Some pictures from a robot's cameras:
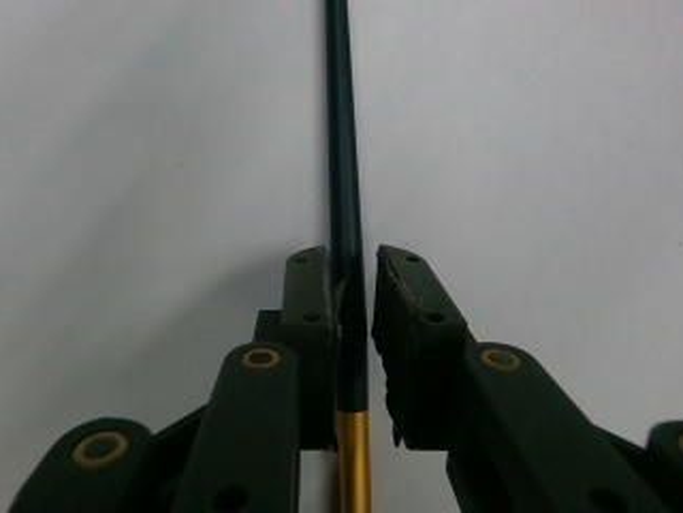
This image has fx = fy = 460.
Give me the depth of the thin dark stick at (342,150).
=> 4 in
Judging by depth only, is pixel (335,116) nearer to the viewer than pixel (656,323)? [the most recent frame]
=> yes
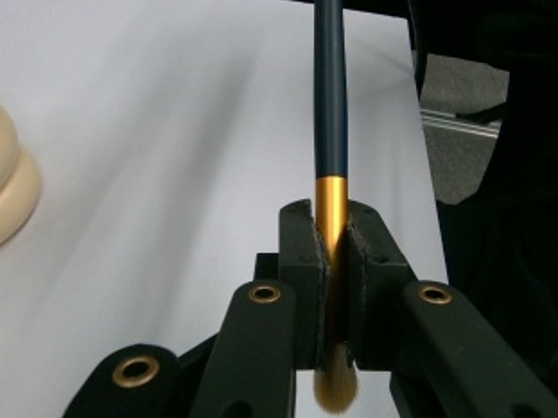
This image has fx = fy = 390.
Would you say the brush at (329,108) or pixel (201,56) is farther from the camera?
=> pixel (201,56)
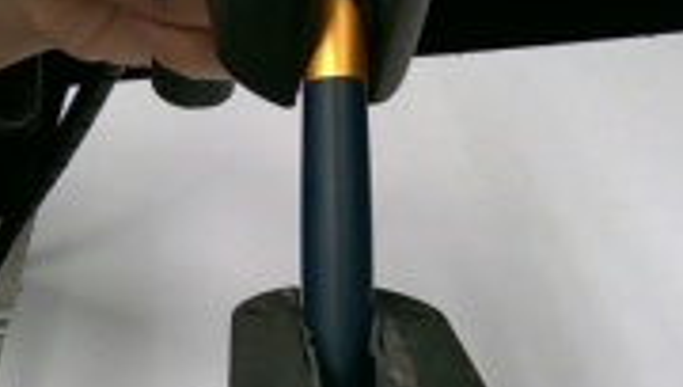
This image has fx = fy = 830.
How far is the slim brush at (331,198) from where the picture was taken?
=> 4 in
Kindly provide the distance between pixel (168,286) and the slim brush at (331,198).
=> 11 in
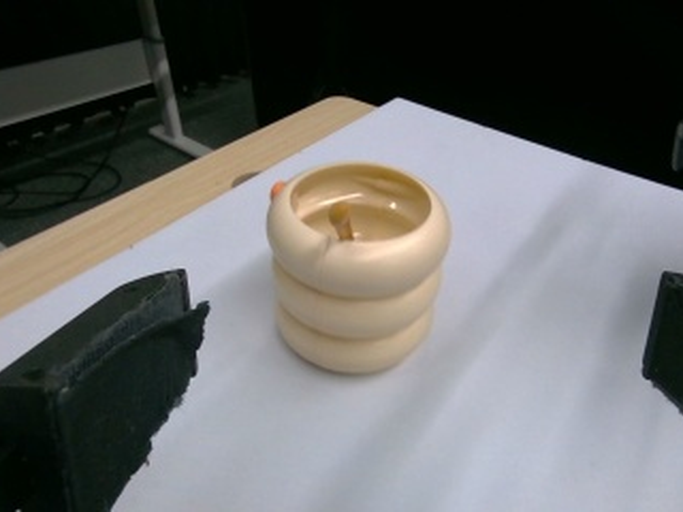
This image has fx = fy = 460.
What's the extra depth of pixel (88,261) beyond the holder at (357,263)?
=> 7 in
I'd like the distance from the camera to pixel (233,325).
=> 12 in
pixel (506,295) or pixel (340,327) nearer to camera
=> pixel (340,327)
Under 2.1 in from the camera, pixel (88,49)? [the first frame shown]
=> no
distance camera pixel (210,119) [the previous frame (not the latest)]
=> 19 in
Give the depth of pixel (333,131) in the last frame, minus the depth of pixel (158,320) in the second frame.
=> 14 in
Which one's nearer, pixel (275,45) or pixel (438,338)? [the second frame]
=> pixel (438,338)
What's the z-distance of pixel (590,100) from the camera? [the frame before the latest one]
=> 20 in
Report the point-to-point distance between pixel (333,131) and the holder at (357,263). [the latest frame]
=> 15 in
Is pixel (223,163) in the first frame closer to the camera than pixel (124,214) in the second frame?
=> yes
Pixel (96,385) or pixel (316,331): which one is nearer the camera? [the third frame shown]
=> pixel (316,331)
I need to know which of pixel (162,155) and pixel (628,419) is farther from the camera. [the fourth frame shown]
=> pixel (162,155)
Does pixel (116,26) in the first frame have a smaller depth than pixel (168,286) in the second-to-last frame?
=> yes
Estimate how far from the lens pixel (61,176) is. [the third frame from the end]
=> 11 in
